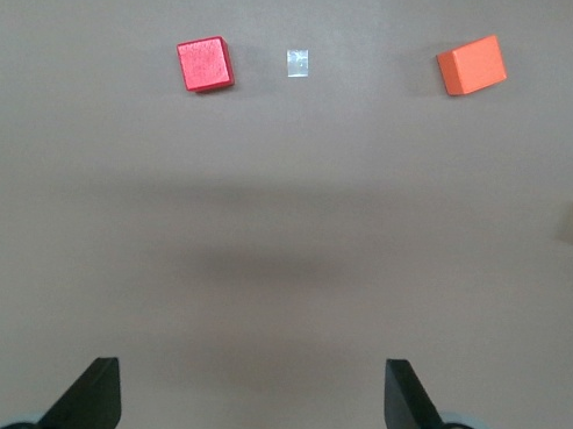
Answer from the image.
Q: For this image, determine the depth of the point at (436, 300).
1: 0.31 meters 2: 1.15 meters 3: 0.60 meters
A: 3: 0.60 meters
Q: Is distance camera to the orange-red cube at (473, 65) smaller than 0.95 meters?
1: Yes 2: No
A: 1: Yes
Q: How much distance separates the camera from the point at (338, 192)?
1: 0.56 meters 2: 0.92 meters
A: 1: 0.56 meters
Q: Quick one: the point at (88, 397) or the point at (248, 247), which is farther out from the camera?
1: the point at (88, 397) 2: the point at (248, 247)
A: 2: the point at (248, 247)
